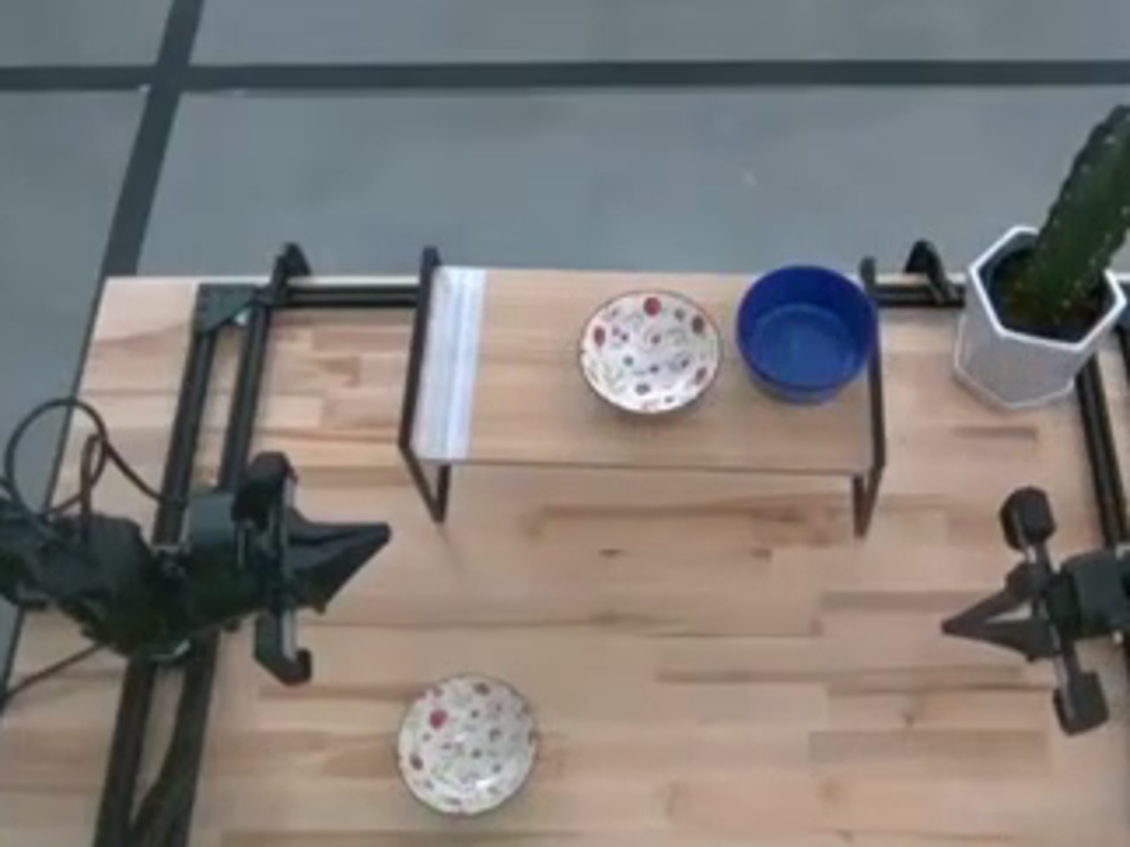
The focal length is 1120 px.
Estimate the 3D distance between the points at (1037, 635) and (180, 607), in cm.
64.1
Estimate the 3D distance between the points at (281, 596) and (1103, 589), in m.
0.593
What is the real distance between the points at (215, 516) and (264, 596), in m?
0.076
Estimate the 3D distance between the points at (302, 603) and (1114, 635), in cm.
58.9
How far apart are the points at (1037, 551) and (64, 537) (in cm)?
72.5
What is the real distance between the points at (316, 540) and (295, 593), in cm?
4.4
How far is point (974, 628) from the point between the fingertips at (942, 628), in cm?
2.4
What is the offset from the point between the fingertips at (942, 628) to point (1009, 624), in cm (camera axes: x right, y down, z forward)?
4.7, -0.5, -1.7
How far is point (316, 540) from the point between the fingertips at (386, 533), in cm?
5.3
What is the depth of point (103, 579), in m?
0.761
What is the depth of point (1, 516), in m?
0.861
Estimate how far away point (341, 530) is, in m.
0.841
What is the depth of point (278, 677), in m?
0.790
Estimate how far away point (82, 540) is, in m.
0.773
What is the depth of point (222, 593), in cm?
80.7
